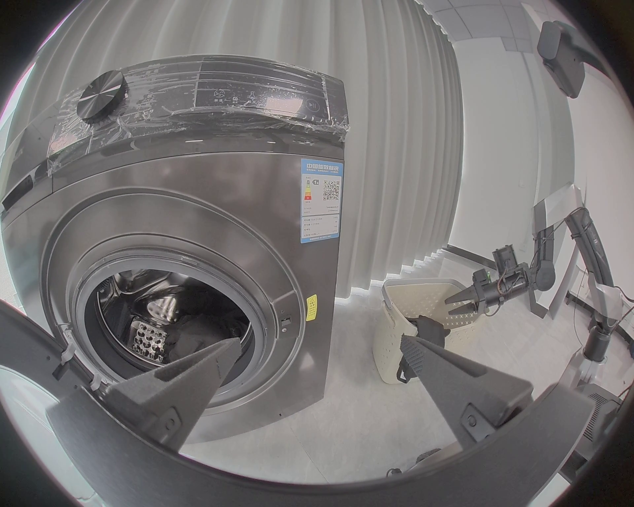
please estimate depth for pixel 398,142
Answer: 85.0cm
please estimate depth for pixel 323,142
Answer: 19.2cm
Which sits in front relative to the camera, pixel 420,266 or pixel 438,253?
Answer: pixel 420,266
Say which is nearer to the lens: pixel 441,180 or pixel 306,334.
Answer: pixel 306,334
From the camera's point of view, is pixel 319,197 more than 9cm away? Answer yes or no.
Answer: yes
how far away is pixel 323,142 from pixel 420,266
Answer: 166.8cm
